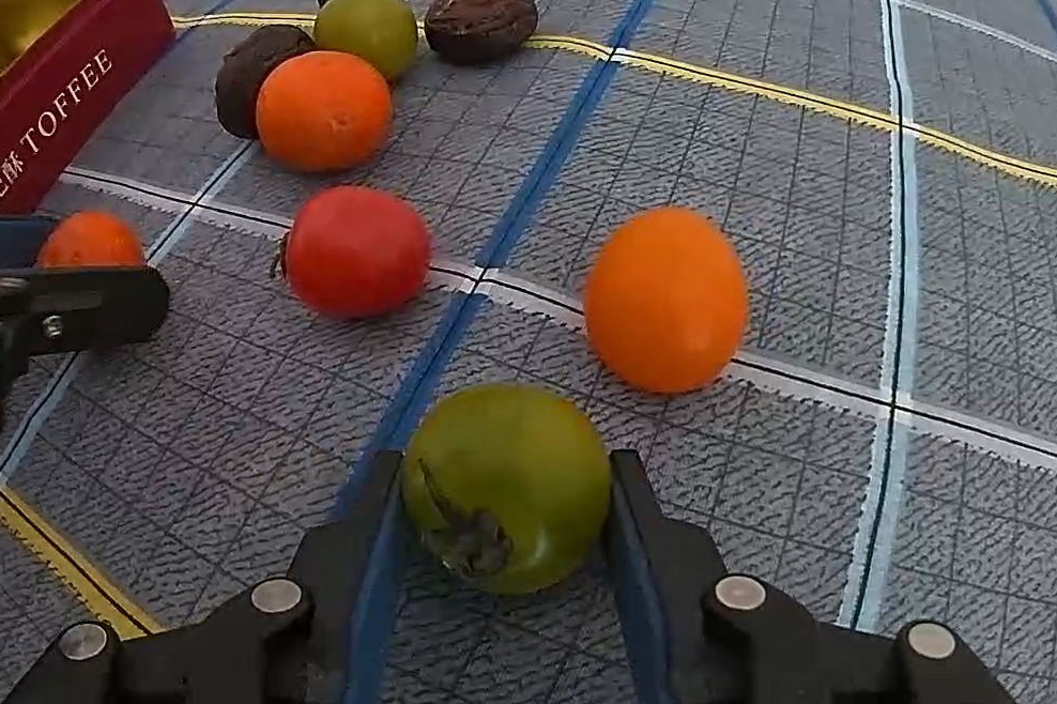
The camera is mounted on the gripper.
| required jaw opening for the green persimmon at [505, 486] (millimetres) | 33 |
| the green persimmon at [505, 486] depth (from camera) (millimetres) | 96 |
